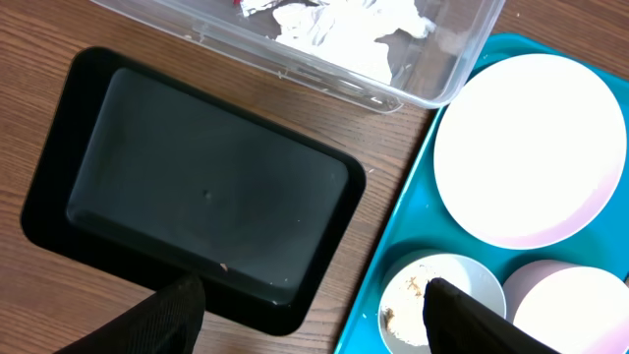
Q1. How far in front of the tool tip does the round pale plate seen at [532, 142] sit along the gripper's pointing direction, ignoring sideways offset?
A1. 23.2 cm

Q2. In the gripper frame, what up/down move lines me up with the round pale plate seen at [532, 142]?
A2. Down: 3.6 cm

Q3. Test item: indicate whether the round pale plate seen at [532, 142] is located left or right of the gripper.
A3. Right

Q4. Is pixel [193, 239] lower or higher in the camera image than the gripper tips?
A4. Higher

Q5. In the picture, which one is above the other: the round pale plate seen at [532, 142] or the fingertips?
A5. The round pale plate seen at [532, 142]

